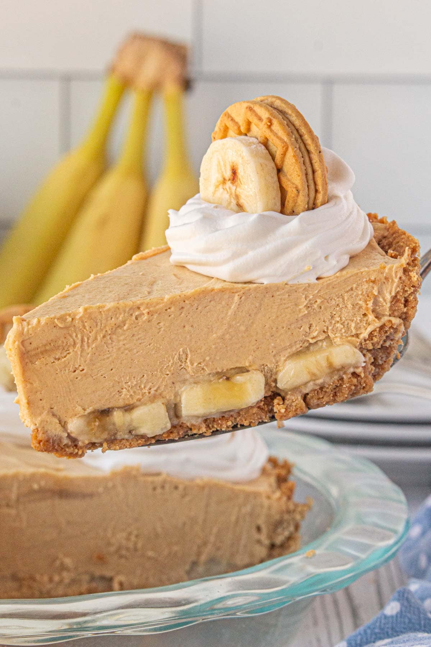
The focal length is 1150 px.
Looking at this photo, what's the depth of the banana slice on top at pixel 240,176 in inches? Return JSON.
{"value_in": 13.1}

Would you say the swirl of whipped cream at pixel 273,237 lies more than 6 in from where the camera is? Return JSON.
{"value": true}

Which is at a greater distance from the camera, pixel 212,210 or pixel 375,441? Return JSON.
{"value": "pixel 375,441"}

